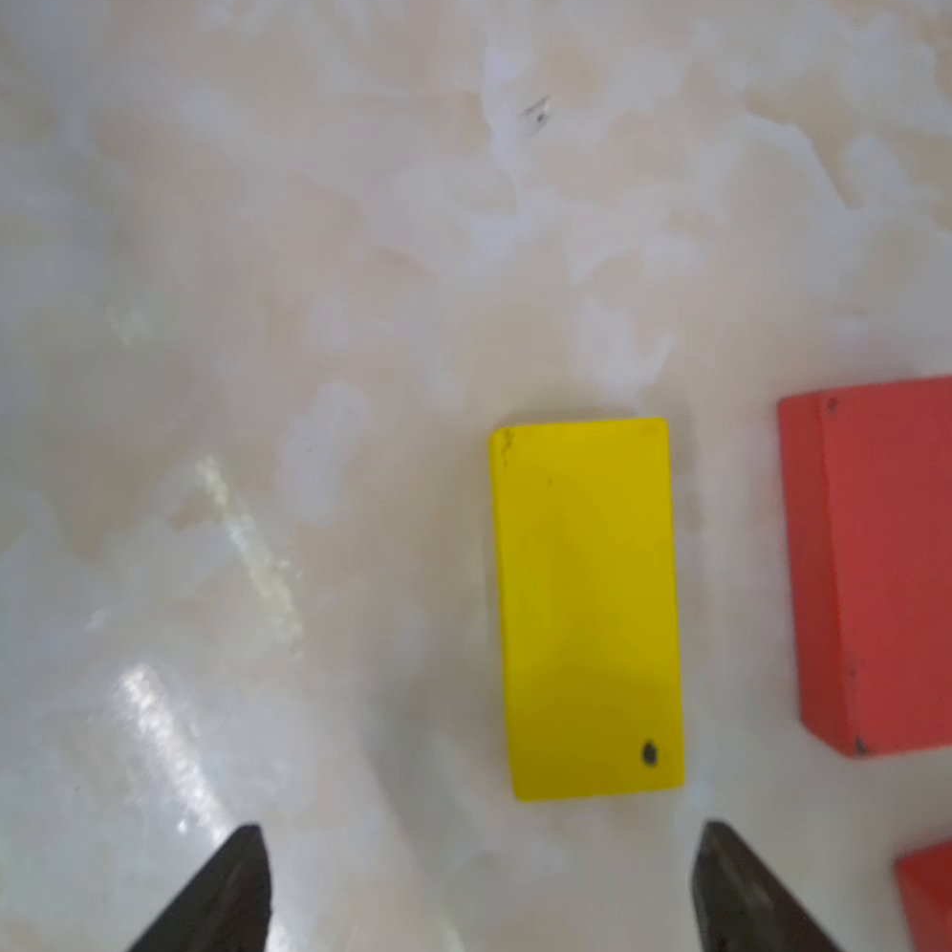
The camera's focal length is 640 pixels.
(1) My hand camera: how far up or down to the red brick at <896, 561> from my aim in centimetres?
Solution: up 3.2
(2) What is the forward (approach-axis) distance from the jaw tips to the yellow brick at <586, 610> in centimetres?
Solution: 2.5
(3) The yellow brick at <586, 610> sits on which side of the fingers, left or right?
Solution: right
(4) Is the red brick at <896, 561> left or right of the robot hand?
Solution: right
(5) How big a vertical shift, in the gripper's frame, aims the gripper at the yellow brick at <586, 610> in centimetres?
Solution: up 2.6
